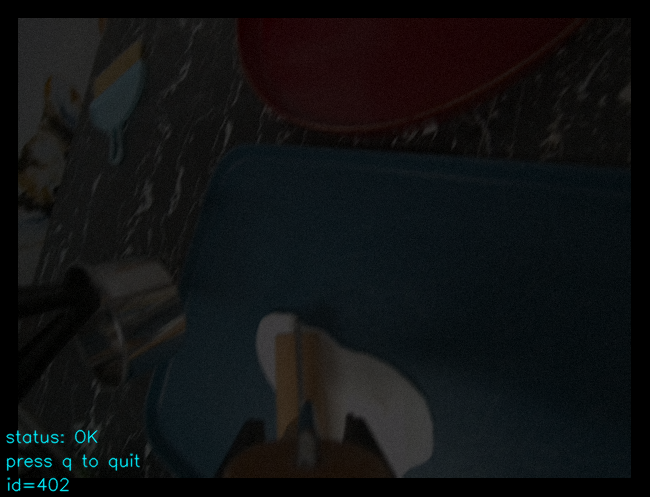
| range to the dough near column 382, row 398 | 183 millimeters. |
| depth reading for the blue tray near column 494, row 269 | 178 millimeters. |
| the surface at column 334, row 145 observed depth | 248 millimeters. |
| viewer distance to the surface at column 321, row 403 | 178 millimeters. |
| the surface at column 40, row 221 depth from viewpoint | 497 millimeters. |
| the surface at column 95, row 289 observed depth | 194 millimeters. |
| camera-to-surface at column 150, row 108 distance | 378 millimeters. |
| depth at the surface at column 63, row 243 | 409 millimeters. |
